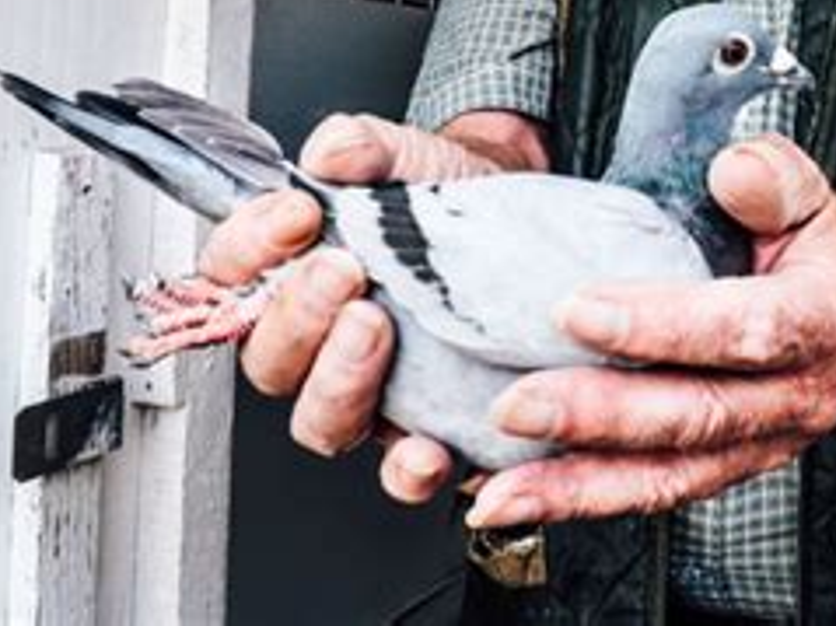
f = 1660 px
Prompt: Does the racing pigeon fit in 8 cm of space side to side?
1) No 2) Yes
Response: 1

Prompt: Does the metal latch at pixel (68, 428) fit in 2 cm of space side to side?
1) No 2) Yes
Response: 1

